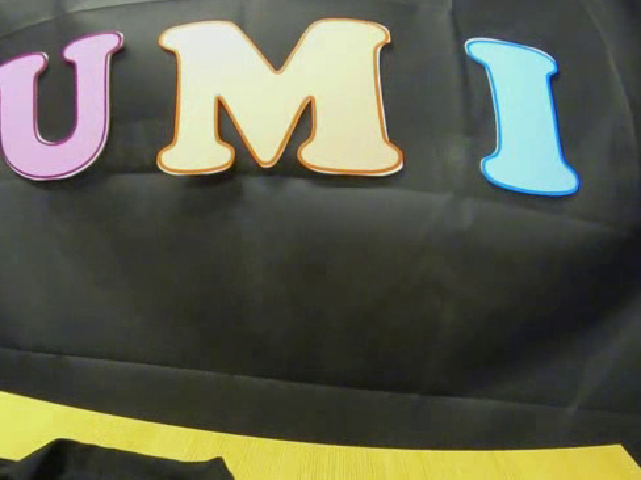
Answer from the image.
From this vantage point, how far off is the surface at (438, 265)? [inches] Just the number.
24.8
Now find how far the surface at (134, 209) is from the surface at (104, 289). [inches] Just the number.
6.3
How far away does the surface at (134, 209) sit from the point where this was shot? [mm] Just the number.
643
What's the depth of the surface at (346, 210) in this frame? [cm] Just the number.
63.3
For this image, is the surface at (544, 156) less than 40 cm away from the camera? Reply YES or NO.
NO
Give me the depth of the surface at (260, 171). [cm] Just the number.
63.7
